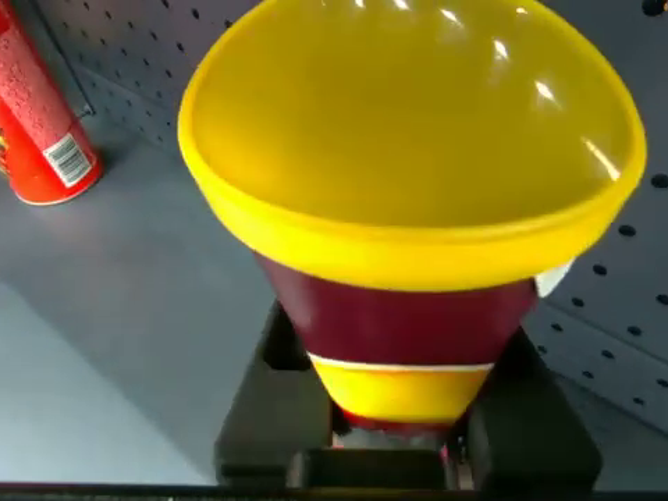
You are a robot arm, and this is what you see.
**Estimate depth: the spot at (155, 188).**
0.361 m

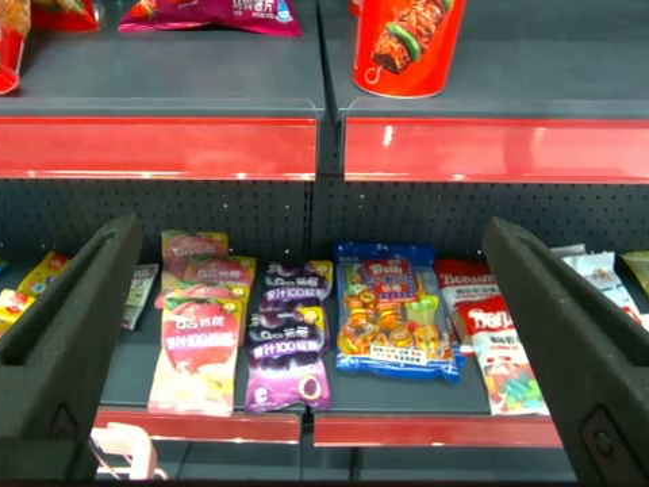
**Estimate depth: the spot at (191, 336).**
0.587 m

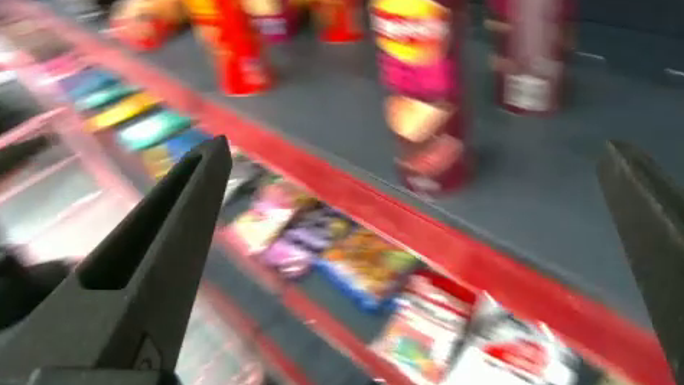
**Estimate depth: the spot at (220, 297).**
1.453 m

